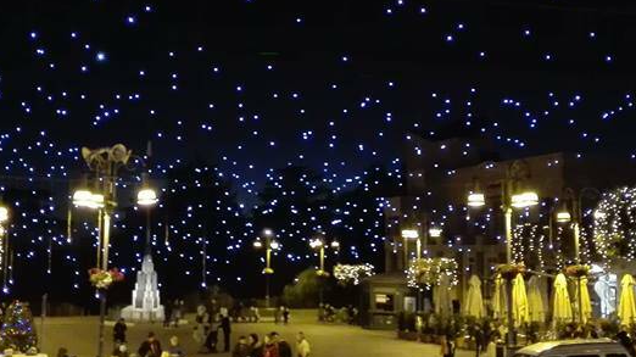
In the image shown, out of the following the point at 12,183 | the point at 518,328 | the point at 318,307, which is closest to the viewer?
the point at 518,328

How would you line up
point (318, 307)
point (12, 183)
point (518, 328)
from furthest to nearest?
point (318, 307), point (12, 183), point (518, 328)

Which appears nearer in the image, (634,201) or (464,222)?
(634,201)

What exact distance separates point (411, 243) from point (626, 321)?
996 inches

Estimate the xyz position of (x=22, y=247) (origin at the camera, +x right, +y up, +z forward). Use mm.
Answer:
(-23809, -5593, 77384)

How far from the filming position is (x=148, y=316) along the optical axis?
2318 inches

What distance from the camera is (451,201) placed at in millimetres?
59020

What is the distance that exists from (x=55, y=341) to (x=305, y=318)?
74.4 ft

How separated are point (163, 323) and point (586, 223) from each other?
25.8 metres

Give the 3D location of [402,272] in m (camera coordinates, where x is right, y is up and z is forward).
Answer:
(5.03, -5.58, 57.53)

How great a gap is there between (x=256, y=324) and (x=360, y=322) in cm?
687

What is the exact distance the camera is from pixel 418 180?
62.3m

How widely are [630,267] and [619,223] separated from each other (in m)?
8.93

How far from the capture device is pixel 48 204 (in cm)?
6329

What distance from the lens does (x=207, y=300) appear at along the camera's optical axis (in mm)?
63866

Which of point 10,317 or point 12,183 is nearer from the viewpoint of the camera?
point 10,317

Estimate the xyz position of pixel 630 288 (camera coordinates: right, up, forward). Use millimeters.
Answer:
(10970, -3848, 34058)

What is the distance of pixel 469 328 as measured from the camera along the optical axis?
38.5 m

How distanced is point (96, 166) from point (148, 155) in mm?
3340

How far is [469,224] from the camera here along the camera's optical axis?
56.0 m

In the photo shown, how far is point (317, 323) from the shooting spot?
5826cm

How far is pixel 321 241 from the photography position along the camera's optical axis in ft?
191

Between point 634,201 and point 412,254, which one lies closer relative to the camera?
point 634,201
